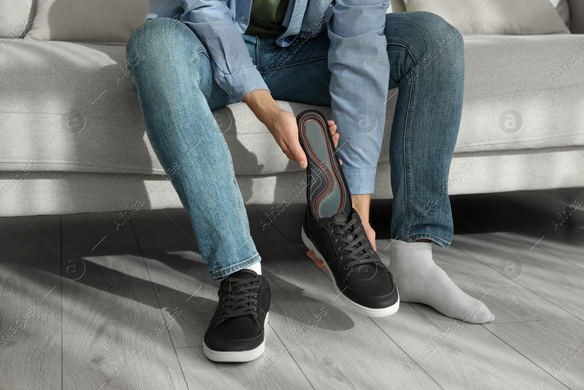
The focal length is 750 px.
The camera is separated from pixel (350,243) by 4.9 feet.
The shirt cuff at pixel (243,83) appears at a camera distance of 5.0 feet.
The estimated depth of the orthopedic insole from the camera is 5.0 feet.
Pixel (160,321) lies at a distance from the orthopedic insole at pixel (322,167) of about 1.5 feet.
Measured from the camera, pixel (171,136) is 4.6 feet away.
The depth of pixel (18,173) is 5.3 feet.
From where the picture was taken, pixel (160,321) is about 5.0 feet away.
